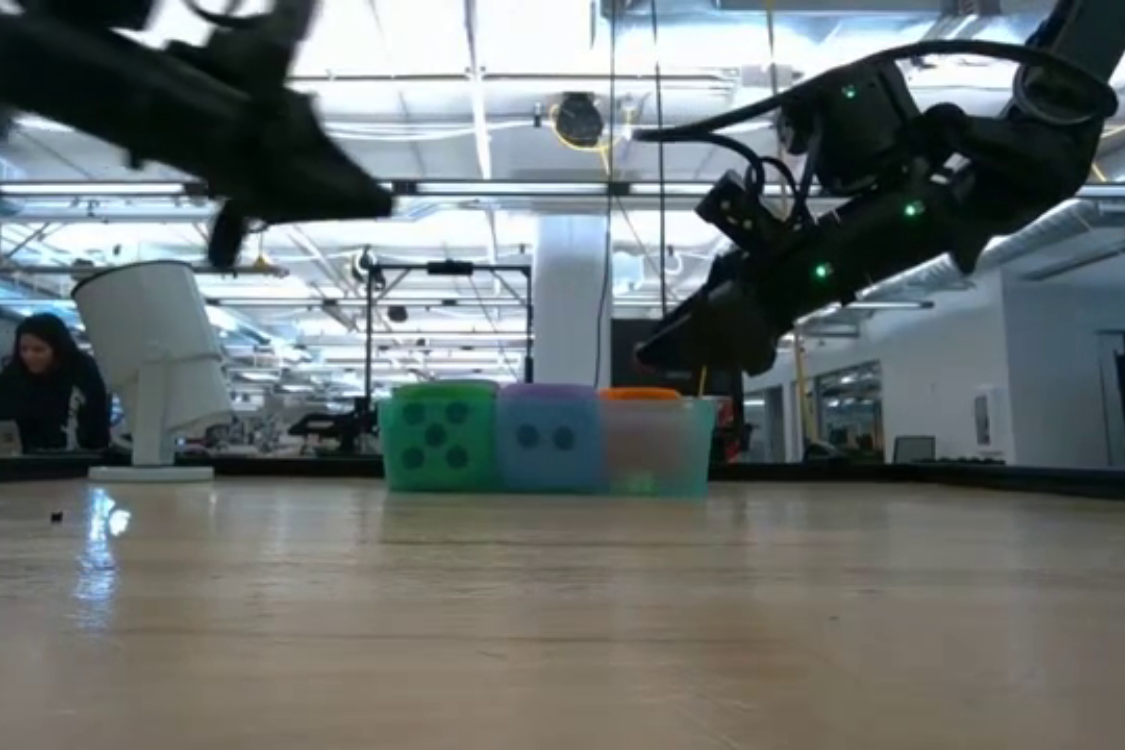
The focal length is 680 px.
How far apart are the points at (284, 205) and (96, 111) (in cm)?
10.0
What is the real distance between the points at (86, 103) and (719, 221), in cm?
37.1
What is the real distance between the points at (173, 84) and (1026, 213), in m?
0.478
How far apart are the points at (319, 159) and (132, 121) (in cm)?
9.5
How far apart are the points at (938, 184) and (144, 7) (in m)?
0.500
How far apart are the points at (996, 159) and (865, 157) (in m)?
0.067
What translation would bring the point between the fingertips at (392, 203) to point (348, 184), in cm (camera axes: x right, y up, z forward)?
-2.1, 0.5, -2.5
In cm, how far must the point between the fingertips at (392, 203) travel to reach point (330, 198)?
3.8
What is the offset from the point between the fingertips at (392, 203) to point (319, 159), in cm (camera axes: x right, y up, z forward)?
-3.7, 1.8, -2.9
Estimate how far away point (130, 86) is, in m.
0.344
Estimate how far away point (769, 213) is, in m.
0.431
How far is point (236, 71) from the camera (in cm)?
32.3
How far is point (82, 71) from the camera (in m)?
0.338
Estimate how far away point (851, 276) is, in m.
0.430
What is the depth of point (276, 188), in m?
0.396
